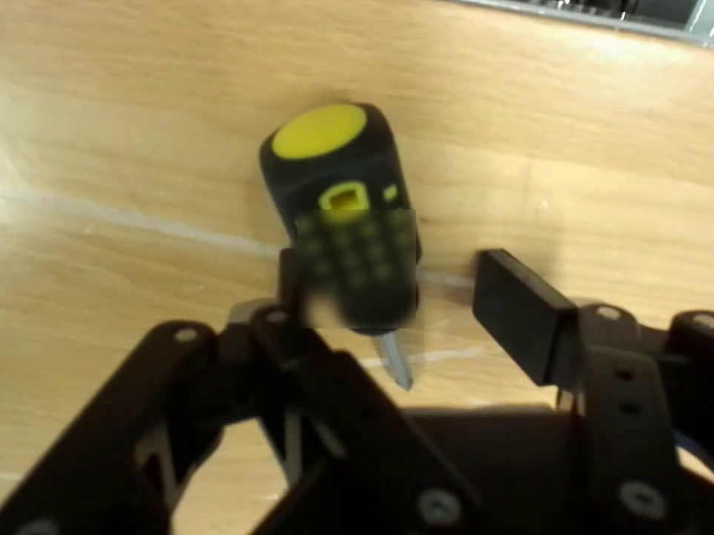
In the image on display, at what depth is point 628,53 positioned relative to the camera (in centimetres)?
15.7

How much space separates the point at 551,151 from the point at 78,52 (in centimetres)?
14.2

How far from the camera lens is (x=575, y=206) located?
176mm

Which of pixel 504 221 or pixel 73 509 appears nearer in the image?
pixel 73 509

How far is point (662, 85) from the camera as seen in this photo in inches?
6.33

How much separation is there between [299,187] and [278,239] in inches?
1.64

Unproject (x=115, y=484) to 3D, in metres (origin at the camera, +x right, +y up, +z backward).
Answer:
(-0.034, -0.031, -0.075)

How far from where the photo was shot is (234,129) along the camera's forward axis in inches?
6.39

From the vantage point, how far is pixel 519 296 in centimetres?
15.1

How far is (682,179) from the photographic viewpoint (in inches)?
6.79

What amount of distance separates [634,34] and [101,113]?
153mm

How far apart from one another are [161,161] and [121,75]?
0.088 feet

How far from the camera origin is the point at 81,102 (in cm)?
15.8

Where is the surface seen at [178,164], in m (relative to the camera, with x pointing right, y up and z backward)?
(-0.056, 0.032, -0.167)

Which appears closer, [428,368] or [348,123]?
[348,123]

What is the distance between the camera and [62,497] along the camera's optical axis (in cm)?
7.3

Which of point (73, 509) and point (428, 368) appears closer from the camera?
point (73, 509)
